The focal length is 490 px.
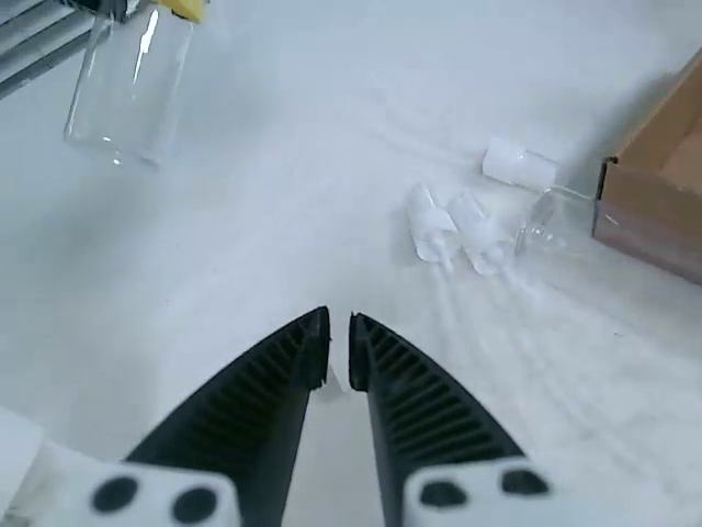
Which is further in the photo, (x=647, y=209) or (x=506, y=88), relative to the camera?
(x=506, y=88)

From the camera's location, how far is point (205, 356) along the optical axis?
248mm

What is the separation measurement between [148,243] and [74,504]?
0.857ft

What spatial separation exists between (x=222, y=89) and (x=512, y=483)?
400mm

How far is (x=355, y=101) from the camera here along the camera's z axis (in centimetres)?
35.5

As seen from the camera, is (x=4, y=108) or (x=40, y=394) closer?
(x=40, y=394)

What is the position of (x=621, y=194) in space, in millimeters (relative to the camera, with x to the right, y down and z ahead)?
(115, -30, 220)

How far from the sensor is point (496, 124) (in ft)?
1.02

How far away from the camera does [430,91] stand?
347mm

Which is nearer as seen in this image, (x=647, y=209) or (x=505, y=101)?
(x=647, y=209)

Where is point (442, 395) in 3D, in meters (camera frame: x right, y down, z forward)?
(0.017, 0.028, 0.103)

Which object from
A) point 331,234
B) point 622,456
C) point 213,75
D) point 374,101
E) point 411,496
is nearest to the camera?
point 411,496

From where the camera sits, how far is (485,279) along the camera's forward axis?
23.9cm

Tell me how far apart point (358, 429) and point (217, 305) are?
0.11 meters

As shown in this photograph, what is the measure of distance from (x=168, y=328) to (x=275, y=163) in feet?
0.43

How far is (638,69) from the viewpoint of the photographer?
31.3 centimetres

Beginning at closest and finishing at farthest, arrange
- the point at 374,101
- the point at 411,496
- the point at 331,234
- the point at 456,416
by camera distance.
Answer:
the point at 411,496 < the point at 456,416 < the point at 331,234 < the point at 374,101

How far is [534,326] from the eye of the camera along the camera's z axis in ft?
0.72

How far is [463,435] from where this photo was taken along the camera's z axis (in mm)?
90

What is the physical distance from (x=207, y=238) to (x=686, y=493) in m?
0.26

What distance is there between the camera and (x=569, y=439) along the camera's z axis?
0.19m

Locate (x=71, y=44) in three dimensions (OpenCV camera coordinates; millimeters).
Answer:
(-319, -241, 544)

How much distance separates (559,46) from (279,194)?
0.735 feet
